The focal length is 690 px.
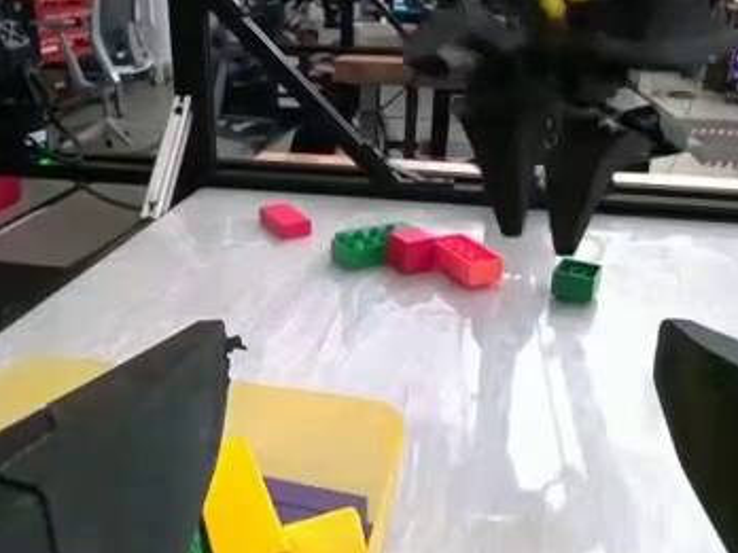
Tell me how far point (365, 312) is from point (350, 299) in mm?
24

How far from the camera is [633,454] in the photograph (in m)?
0.382

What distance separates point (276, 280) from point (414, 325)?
13.3cm

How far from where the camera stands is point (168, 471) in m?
0.087

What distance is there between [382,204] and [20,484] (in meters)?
0.707

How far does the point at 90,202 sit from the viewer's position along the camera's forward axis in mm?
766

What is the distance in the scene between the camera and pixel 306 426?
0.997 feet

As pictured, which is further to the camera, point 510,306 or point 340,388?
point 510,306

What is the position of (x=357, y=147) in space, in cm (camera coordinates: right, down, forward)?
(-1.4, -14.6, 78.2)

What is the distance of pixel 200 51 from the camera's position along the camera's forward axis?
0.765 m

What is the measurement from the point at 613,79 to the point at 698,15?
0.052 m

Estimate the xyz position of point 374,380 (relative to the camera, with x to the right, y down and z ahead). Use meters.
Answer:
(0.003, 0.066, 0.447)

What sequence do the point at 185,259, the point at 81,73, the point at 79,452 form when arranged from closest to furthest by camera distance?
the point at 79,452 → the point at 185,259 → the point at 81,73

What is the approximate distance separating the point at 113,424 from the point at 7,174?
91.3 cm

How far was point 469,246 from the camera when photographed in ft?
1.940

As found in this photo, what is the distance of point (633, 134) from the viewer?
14.51 inches

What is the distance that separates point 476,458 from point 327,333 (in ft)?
0.521

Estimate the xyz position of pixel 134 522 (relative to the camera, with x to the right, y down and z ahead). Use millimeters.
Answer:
(-26, 27, 78)

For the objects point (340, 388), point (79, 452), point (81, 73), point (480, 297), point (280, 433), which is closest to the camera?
point (79, 452)

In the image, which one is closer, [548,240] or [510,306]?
[510,306]

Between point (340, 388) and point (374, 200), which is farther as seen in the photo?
point (374, 200)

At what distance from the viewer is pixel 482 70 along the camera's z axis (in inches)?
13.25

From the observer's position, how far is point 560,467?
0.372m
